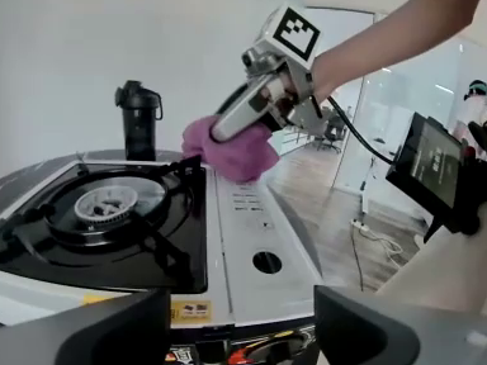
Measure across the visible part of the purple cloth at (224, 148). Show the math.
Physical size ≈ 13.1 cm
Opposite edges: (184, 141), (278, 158)
Apparent size = √((278 - 184)² + (158 - 141)²) = 96 px
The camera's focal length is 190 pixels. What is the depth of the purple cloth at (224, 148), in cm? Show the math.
Distance from the camera = focal length · physical size / apparent size = 190 · 13.1 / 96 = 25.9 cm
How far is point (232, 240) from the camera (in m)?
0.16
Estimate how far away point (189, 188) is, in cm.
23.0
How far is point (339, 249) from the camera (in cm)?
152.3
